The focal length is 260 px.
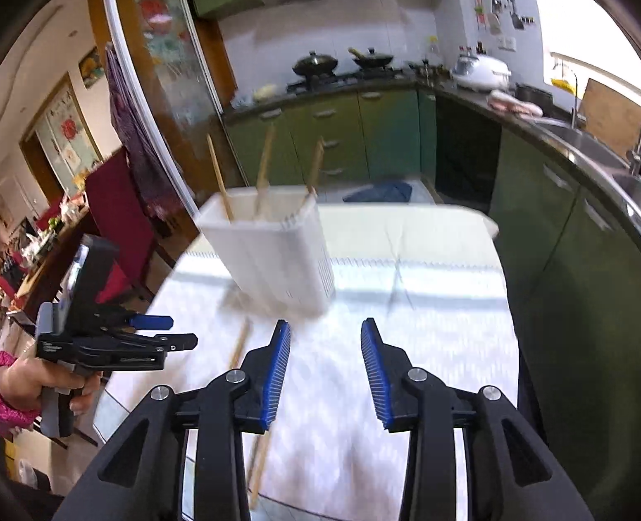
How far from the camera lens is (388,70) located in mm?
1383

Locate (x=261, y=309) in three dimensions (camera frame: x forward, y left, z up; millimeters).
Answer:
(365, 87, -73)

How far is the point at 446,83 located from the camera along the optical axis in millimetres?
1107

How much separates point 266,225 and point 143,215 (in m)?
1.339

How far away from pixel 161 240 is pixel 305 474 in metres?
2.387

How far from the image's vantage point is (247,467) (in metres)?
0.209

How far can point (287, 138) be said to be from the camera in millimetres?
1544

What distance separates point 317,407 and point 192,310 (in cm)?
26.9

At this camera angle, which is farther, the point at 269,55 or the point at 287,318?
the point at 269,55

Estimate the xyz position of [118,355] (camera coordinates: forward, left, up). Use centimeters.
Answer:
(14.8, 16.5, -7.6)

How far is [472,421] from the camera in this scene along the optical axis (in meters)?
0.059

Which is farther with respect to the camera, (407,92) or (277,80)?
(277,80)

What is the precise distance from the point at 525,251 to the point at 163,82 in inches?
66.28

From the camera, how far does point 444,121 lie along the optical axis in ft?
3.580

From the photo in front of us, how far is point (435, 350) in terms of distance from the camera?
266 mm

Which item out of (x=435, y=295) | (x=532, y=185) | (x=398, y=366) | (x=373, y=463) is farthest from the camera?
(x=532, y=185)

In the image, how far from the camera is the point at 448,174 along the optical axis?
1258 mm
